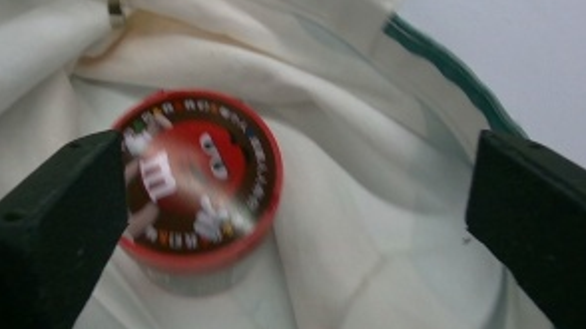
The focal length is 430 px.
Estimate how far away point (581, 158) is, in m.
0.25
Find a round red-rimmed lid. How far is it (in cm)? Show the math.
Location: (200, 148)
Endpoints: (195, 91), (204, 270)
Apparent size = sqrt((204 - 195)^2 + (270 - 91)^2) = 179 px
True size: about 6.3 cm
Depth = focal length * true size / apparent size = 430 * 6.3 / 179 = 15.1 cm
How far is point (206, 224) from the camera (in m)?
0.14
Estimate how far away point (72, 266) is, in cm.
7.2
